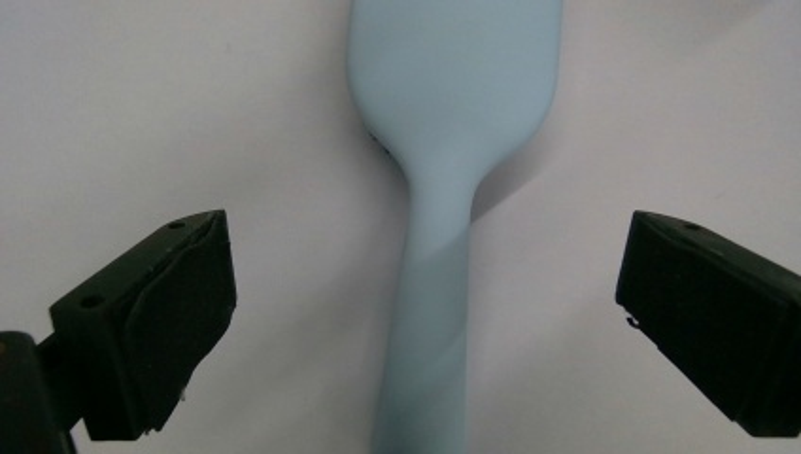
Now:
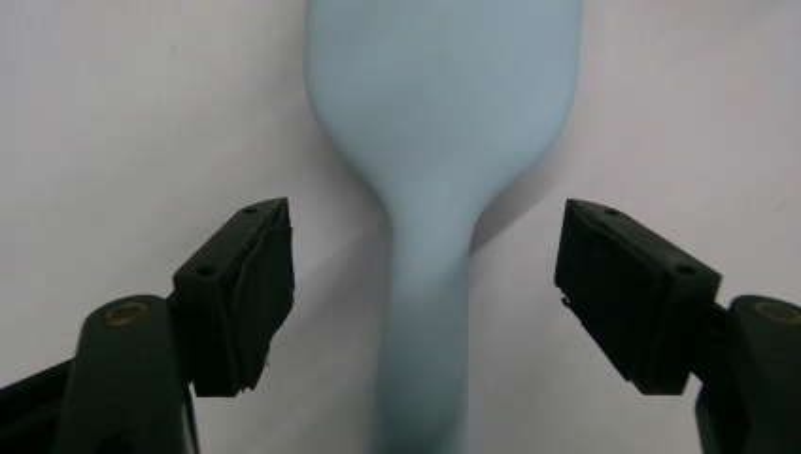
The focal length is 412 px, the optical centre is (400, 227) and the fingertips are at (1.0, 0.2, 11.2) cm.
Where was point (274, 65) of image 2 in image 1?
[314, 63]
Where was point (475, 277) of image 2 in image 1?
[471, 244]
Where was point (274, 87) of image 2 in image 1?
[313, 82]
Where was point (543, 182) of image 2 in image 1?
[529, 168]
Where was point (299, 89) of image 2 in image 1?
[334, 85]
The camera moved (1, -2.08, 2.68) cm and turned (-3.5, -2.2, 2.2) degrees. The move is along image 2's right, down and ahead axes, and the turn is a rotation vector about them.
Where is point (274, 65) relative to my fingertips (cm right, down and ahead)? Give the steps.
Match in image 1: (314, 63)
Lens distortion: small
Corrected for the turn = (314, 63) rotated by (3.5, 2.2, -2.2) degrees = (322, 38)
Disparity in x = 322 - 274 = 48 px
Pixels from centre = 322 - 400 = -78 px
Depth = (focal length · move right - pixels from centre · move ahead) / disparity = (412 · 1 - (-78) · 2.68) / 48 = (412 - (-209.04)) / 48 = 621.04 / 48 = 12.9 cm
Right of the camera = (x - centre x) · depth / focal length = (274 - 400) · 12.9 / 412 = -3.9 cm
Down from the camera = (y - centre y) · depth / focal length = (65 - 227) · 12.9 / 412 = -5.1 cm
From the fingertips = (right, down, depth) - fingertips = (-3.9, -5.1, 12.9) - (1.0, 0.2, 11.2) = (-4.9, -5.3, 1.7) cm
Would the fingertips close on that exact spot? no
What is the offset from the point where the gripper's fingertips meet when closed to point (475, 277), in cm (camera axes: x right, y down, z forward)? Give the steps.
Match in image 1: (471, 244)
Lens distortion: small
Corrected for the turn = (471, 244) rotated by (3.5, 2.2, -2.2) degrees = (487, 216)
Disparity in y = 216 - 277 = -61 px
Pixels from centre = 216 - 227 = -11 px
Depth = (focal length · move down - pixels from centre · move ahead) / disparity = (412 · (-2.08) - (-11) · 2.68) / (-61) = (-856.96 - (-29.48)) / (-61) = -827.48 / (-61) = 13.6 cm
Right of the camera = (x - centre x) · depth / focal length = (475 - 400) · 13.6 / 412 = 2.5 cm
Down from the camera = (y - centre y) · depth / focal length = (277 - 227) · 13.6 / 412 = 1.7 cm
From the fingertips = (right, down, depth) - fingertips = (2.5, 1.7, 13.6) - (1.0, 0.2, 11.2) = (1.5, 1.5, 2.4) cm
Would the fingertips close on that exact spot? no
